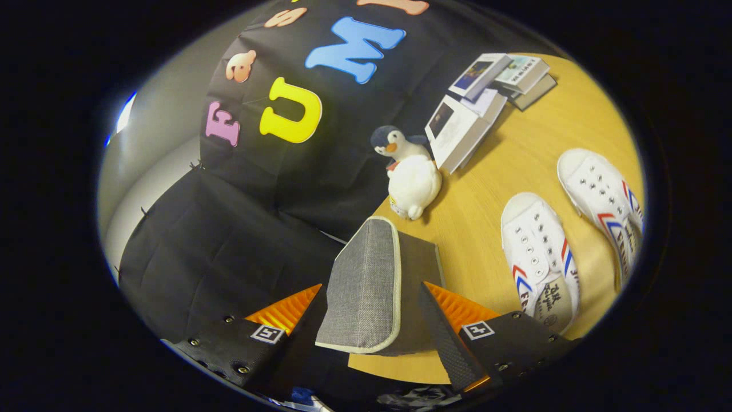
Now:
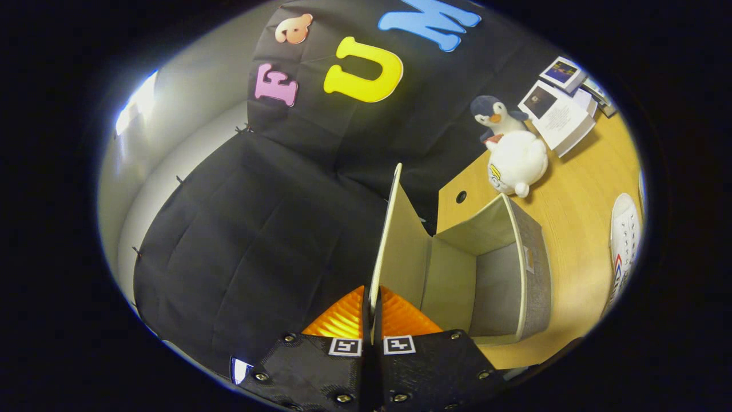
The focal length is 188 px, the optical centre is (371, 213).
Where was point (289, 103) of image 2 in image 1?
[233, 143]
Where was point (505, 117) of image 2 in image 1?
[402, 144]
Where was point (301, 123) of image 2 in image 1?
[243, 163]
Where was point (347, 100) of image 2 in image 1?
[278, 141]
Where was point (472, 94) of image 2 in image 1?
[383, 126]
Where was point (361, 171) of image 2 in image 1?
[297, 206]
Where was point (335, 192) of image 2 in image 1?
[275, 226]
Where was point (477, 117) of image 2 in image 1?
[376, 148]
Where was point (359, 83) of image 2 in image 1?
[287, 125]
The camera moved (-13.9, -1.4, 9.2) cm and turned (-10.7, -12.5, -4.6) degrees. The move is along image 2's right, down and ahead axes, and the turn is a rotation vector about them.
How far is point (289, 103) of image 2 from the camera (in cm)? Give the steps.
Same point in image 1: (233, 143)
Lens distortion: too large to triangulate
Estimated depth ≈ 73.4 cm
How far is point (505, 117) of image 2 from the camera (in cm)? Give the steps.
Same point in image 1: (402, 144)
Lens distortion: too large to triangulate
Estimated depth ≈ 33.7 cm
